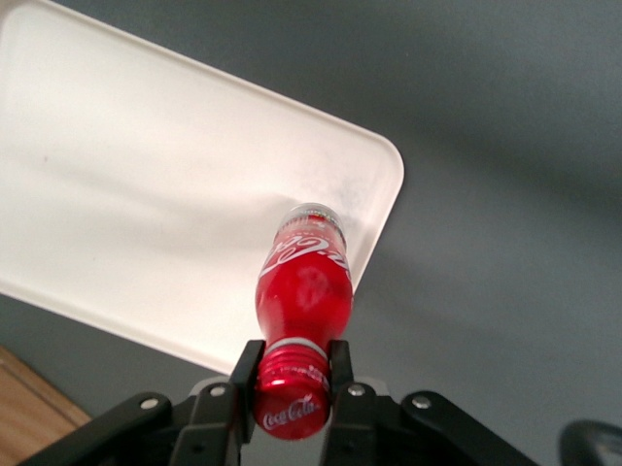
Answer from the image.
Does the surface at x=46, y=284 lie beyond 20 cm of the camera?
Yes
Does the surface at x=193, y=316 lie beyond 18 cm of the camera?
Yes
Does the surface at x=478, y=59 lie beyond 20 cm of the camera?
Yes
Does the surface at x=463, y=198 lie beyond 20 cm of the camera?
Yes
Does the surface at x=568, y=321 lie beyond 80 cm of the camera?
No
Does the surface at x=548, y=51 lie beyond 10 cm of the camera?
Yes
